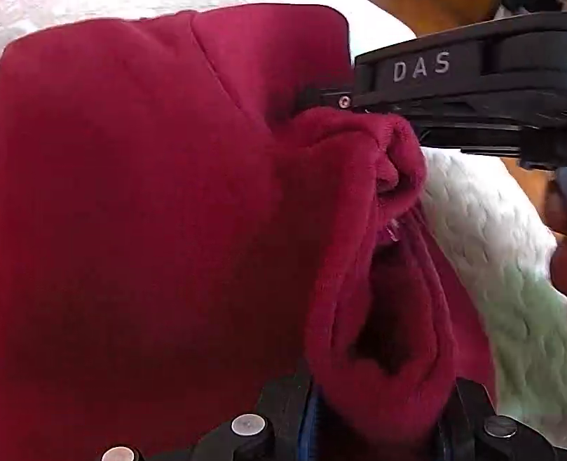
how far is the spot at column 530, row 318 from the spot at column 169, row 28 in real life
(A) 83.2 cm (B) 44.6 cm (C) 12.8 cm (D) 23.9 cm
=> (D)
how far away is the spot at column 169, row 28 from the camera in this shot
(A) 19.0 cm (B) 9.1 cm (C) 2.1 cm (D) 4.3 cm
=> (A)
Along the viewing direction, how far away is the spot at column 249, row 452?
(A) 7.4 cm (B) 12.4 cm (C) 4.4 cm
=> (A)
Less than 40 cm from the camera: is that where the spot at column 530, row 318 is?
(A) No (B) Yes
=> (B)
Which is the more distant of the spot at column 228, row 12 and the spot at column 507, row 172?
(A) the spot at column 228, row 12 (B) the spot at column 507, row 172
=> (B)
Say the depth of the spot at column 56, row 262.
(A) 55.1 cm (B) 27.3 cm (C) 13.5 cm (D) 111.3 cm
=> (C)
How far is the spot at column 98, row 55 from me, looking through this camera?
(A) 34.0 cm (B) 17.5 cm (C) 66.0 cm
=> (B)
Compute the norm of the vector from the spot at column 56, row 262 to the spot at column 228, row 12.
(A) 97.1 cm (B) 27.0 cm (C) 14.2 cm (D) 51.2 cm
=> (C)
